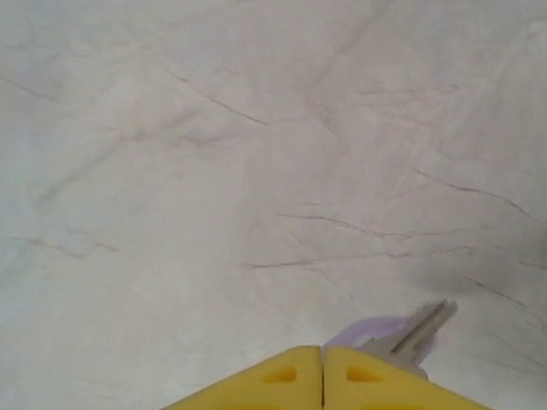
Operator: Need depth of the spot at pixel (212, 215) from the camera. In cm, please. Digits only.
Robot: 20
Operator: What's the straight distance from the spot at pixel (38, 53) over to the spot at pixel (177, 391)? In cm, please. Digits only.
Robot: 18
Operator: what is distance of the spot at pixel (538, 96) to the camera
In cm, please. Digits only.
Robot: 14
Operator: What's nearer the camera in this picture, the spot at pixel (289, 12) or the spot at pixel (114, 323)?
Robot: spot at pixel (289, 12)
